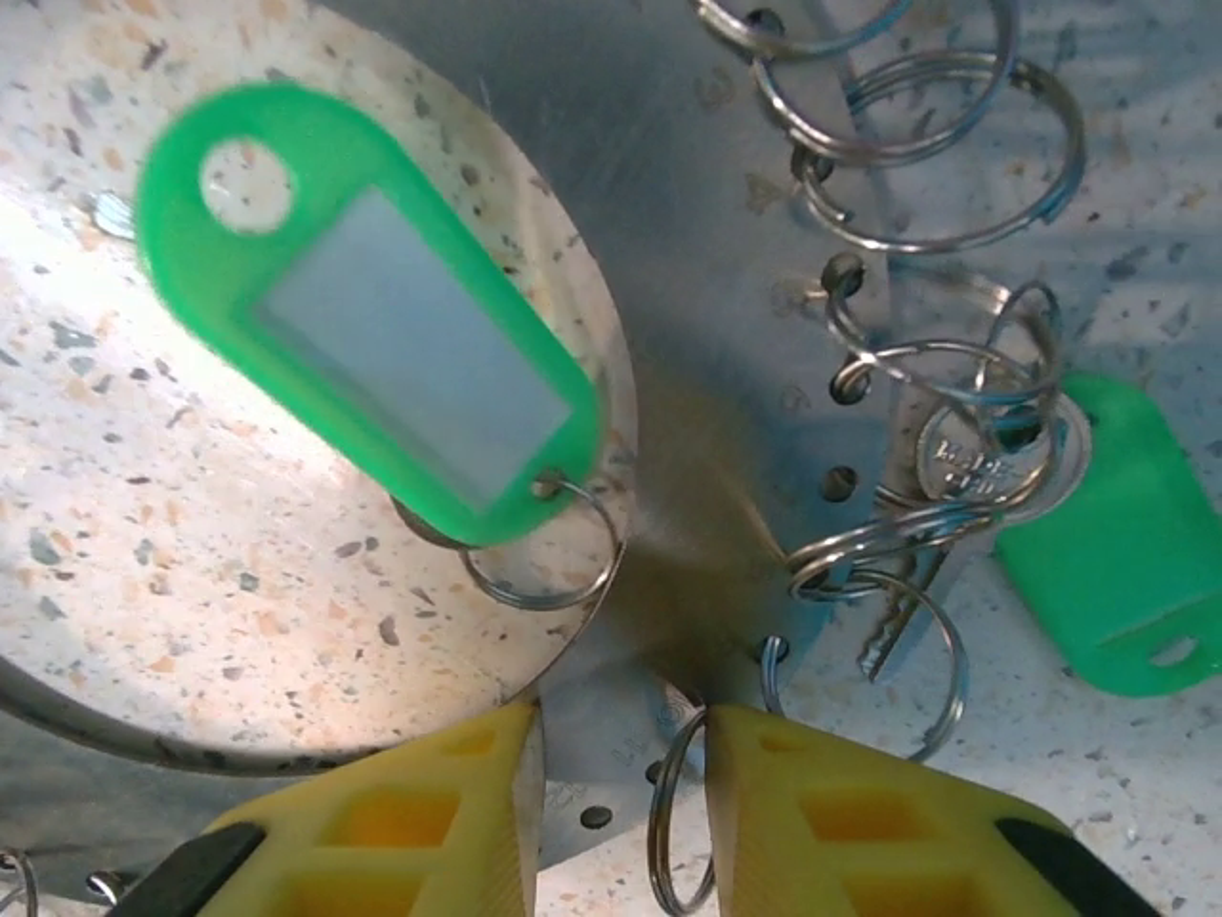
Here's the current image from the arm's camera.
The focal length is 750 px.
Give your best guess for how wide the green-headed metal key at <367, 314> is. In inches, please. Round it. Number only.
1
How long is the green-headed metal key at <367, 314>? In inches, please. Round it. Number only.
2
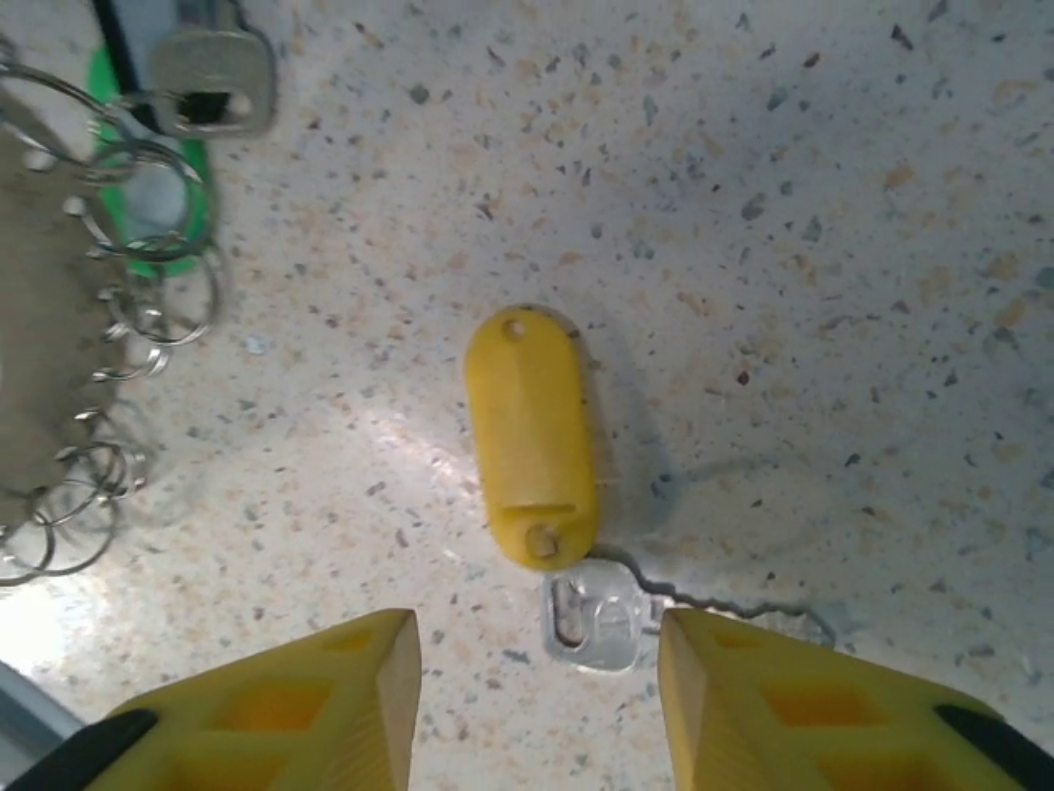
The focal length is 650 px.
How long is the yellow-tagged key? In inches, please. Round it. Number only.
2
